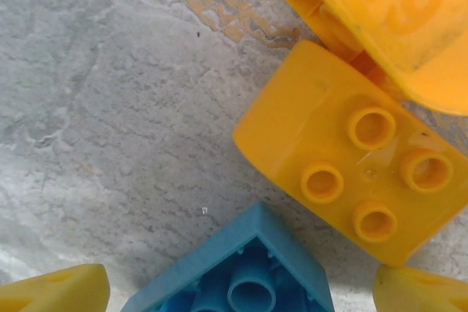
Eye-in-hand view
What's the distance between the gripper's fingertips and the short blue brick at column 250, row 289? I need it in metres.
~0.008 m
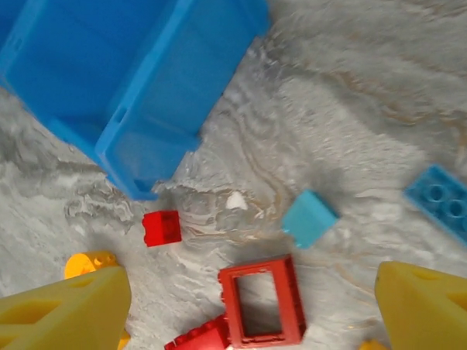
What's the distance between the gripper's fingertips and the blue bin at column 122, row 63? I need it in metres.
~0.337 m
